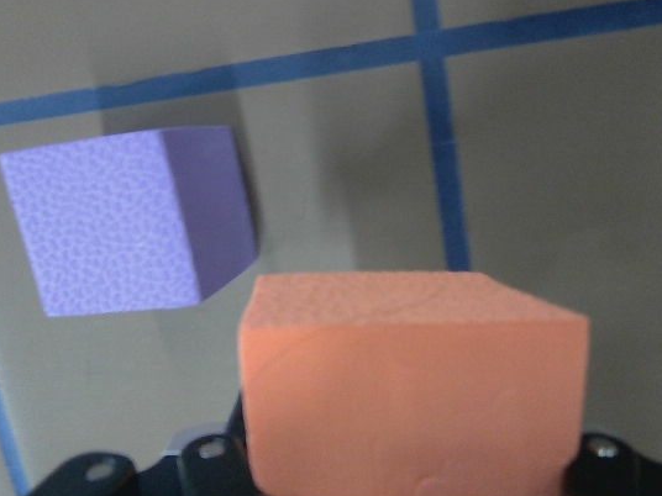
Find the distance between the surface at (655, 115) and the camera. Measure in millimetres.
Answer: 210 millimetres
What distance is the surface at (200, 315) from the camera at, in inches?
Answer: 10.3 inches
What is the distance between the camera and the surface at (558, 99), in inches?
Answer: 8.4 inches
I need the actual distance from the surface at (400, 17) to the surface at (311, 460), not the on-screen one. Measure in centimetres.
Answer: 17.4 centimetres
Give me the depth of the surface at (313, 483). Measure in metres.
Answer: 0.099 metres
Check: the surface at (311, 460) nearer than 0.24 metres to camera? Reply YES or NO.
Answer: YES
